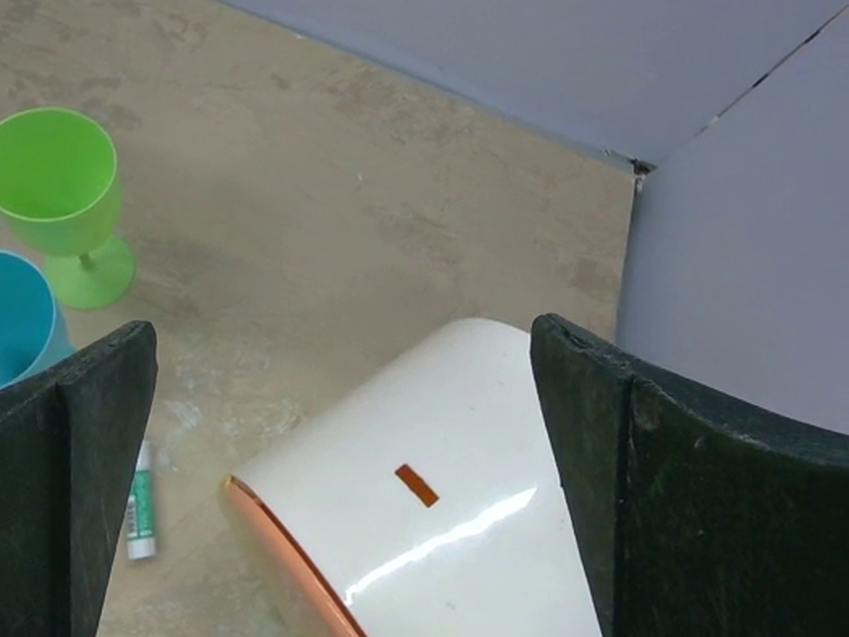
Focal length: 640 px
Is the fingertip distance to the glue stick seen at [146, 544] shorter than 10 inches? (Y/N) N
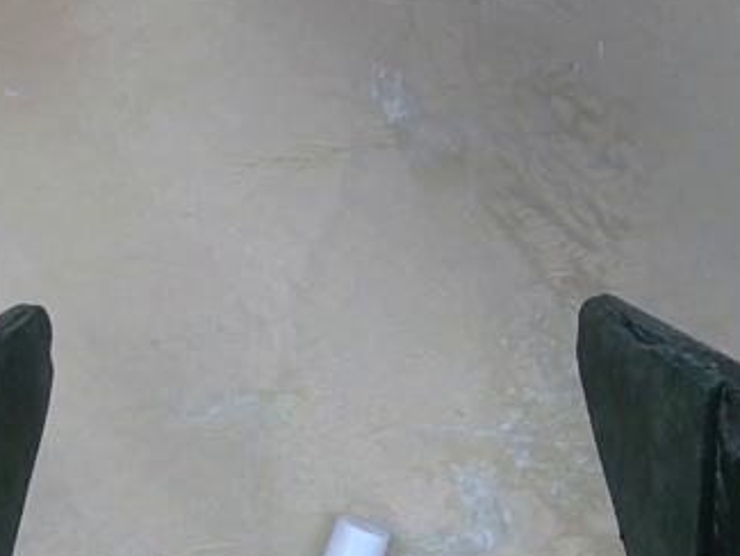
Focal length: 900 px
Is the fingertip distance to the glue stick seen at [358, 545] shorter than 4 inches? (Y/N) N
